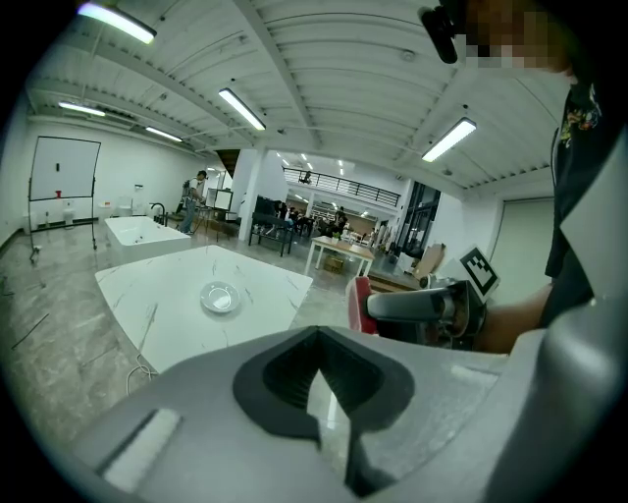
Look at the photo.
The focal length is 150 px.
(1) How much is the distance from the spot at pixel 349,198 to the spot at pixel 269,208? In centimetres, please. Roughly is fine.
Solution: 276 cm
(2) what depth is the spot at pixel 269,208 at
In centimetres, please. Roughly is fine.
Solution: 482 cm
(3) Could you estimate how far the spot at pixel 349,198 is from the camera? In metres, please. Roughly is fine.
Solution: 4.83 m
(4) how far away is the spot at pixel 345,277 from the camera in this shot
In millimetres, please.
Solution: 3222 mm
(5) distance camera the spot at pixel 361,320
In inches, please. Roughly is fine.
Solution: 5 in
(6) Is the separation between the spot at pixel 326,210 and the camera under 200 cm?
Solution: No
